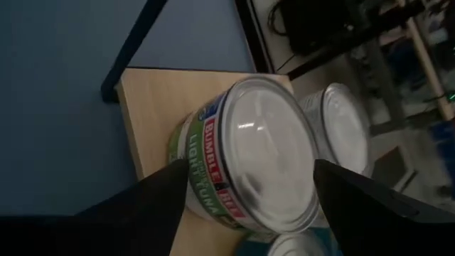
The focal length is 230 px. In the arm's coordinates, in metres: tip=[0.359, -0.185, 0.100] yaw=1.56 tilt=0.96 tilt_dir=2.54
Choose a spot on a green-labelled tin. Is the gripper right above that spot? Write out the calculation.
Green-labelled tin: pixel (249, 160)
Going straight down, the gripper lands at: (251, 169)
Error right in the picture: about 0.000 m
Error up in the picture: about 0.004 m
Picture right, in the arm's axes = (cos(yaw), sin(yaw)) = (cos(1.56), sin(1.56)) = (0.011, 1.000)
Picture up, in the arm's axes = (-sin(yaw), cos(yaw)) = (-1.000, 0.011)
Move = error right * picture right + error up * picture up = 0.000 * (0.011, 1.000) + 0.004 * (-1.000, 0.011) = (-0.004, 0.000) m
New position = tip + move = (0.359, -0.185) + (-0.004, 0.000) = (0.355, -0.185) m
Length of the move = sqrt((-0.004)^2 + 0.000^2) = 0.004 m
Lined up (within 0.02 m)? 0.004 < 0.02, so yes
